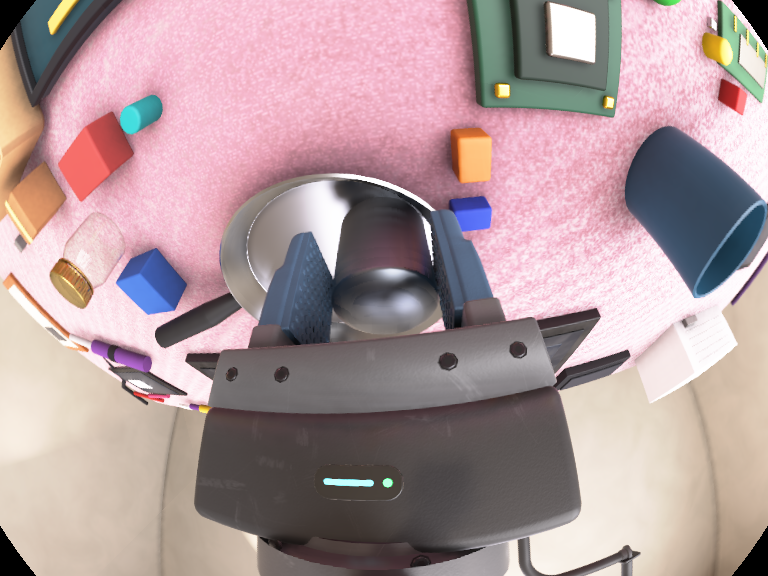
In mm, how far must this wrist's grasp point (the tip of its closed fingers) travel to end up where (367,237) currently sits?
8

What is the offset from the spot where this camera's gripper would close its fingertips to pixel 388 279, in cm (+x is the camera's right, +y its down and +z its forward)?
(0.5, 1.4, -1.5)

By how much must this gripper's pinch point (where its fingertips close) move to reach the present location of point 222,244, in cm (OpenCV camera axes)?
(-9.6, -0.9, 1.6)

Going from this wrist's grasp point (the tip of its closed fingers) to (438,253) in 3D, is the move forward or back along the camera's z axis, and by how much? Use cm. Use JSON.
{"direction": "back", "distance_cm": 2.6}

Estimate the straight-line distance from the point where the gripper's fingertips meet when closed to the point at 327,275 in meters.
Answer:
0.027

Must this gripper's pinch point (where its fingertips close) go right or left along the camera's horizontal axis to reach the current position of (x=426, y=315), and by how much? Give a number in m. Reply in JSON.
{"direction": "right", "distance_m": 0.025}

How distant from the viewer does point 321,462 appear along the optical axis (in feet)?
0.164

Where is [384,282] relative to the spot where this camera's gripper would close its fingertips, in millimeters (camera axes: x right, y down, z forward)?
(4, 16, -14)

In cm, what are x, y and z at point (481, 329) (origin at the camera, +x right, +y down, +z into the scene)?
(2.5, 1.0, 6.5)

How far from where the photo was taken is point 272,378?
2.61 inches

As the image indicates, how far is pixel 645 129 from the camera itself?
0.100 metres

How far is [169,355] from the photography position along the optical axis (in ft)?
1.111

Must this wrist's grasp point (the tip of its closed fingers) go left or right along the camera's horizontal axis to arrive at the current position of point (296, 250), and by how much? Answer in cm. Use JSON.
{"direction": "left", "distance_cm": 3.4}

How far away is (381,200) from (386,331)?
73mm

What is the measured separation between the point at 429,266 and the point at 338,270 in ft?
0.144

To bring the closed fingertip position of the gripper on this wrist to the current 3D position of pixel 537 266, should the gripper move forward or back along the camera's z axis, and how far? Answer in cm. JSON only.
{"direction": "forward", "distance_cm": 7.5}

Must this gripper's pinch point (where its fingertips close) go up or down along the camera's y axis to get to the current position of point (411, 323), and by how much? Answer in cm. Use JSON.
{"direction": "down", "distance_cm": 3.6}

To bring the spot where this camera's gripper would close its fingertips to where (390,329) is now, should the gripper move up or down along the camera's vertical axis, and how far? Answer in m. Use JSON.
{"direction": "down", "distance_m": 0.039}

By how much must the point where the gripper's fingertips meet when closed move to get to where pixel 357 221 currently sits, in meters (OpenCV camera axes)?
(-0.011, -0.018, 0.012)

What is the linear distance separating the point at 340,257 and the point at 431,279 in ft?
0.153
